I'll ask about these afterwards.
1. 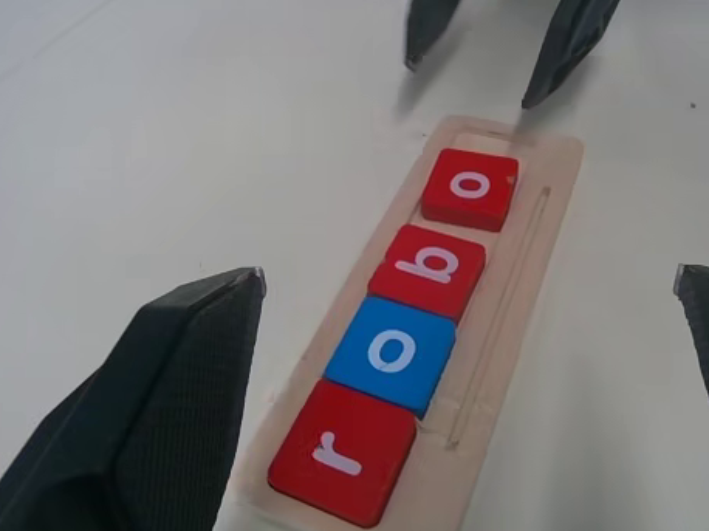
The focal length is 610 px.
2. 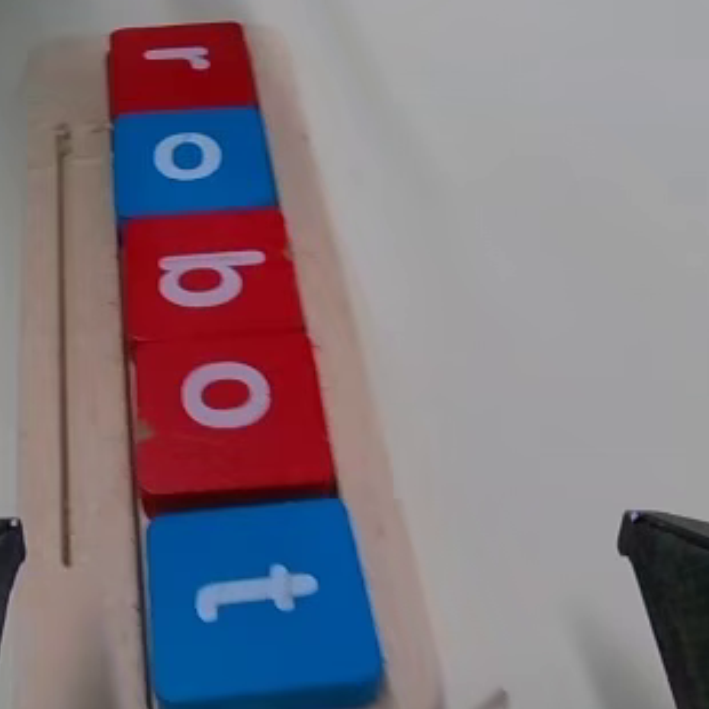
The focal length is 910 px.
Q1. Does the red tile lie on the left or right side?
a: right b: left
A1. b

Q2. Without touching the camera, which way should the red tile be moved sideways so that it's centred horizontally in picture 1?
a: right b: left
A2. b

